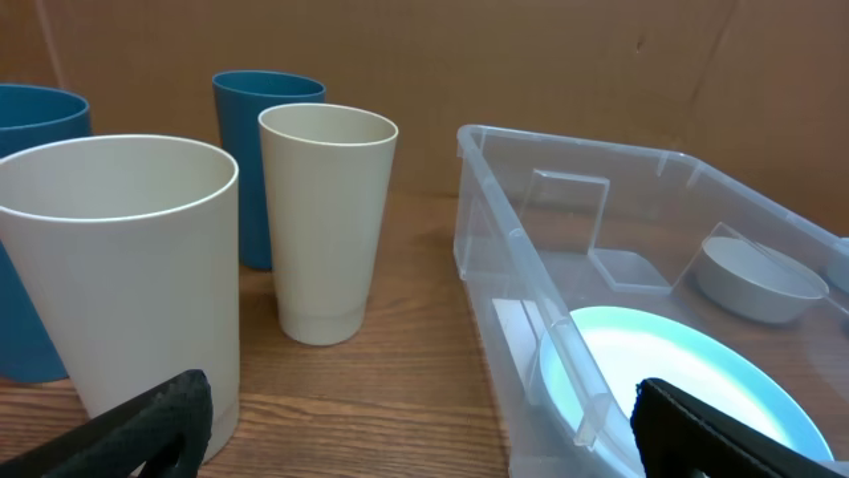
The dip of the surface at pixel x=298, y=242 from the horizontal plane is 85°.
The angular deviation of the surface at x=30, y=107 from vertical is 30°.
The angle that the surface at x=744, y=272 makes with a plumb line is 3°.
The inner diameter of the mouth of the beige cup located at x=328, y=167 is 8.5 cm.
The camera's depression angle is 29°.
